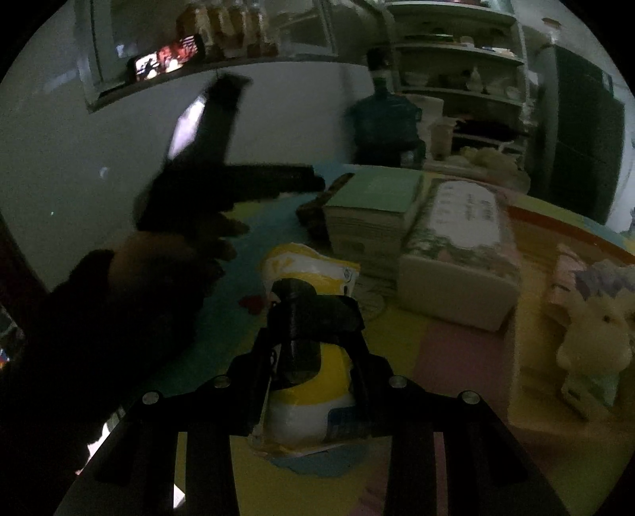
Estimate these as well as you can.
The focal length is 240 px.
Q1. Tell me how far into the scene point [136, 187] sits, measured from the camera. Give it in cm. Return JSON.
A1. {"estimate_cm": 29.1}

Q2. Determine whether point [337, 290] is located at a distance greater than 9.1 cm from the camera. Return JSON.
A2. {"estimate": true}

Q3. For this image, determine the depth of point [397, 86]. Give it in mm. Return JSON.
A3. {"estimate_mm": 1314}

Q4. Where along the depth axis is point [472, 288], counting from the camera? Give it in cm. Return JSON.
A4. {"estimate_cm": 12.9}

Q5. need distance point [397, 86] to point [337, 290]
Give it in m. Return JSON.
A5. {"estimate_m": 1.893}

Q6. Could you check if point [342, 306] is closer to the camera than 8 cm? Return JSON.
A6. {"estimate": false}

